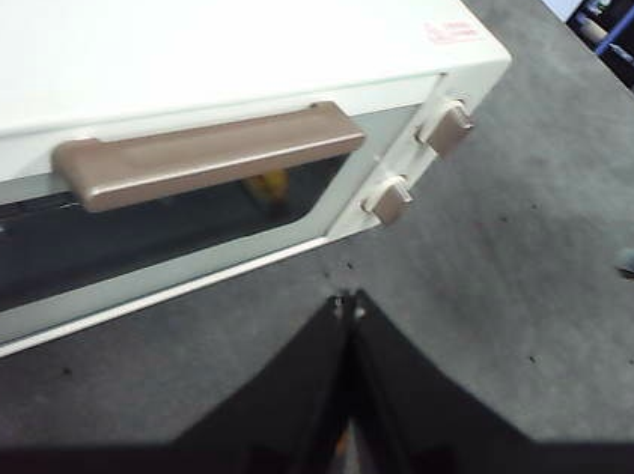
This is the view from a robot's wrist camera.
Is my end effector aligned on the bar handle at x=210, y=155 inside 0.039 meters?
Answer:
no
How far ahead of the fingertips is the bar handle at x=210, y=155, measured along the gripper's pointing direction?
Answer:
15.1 centimeters
